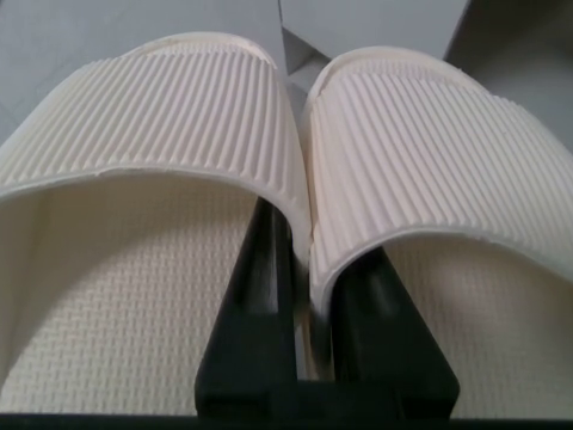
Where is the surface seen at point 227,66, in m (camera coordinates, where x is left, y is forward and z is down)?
(0.020, 0.131, -0.050)

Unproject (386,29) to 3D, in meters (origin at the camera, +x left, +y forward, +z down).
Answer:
(-0.114, 0.451, -0.214)

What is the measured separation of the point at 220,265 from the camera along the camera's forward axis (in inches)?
5.00

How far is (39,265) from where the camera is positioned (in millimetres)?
121

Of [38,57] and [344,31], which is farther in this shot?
[38,57]

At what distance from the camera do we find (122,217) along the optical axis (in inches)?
5.12

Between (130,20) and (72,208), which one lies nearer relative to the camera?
(72,208)

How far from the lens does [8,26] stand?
2.776 feet

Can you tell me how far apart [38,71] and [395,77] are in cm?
89.6

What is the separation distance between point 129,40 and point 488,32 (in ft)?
2.179

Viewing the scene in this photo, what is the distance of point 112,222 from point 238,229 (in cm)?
4.2

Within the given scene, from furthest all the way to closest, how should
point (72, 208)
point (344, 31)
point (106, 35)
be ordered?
point (106, 35) > point (344, 31) > point (72, 208)

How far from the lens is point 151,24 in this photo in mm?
801

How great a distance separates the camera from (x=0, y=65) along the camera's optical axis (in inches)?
32.22

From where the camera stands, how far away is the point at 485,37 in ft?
1.741

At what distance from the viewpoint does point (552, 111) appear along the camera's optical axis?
0.491 meters

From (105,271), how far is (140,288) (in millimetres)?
13

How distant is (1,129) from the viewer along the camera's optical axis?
77.4cm

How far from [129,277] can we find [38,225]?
35 mm

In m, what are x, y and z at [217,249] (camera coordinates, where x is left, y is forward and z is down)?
(0.023, 0.130, 0.011)

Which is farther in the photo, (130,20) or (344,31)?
(130,20)

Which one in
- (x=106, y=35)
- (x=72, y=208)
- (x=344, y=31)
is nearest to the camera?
(x=72, y=208)

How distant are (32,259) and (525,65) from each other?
59.0 cm
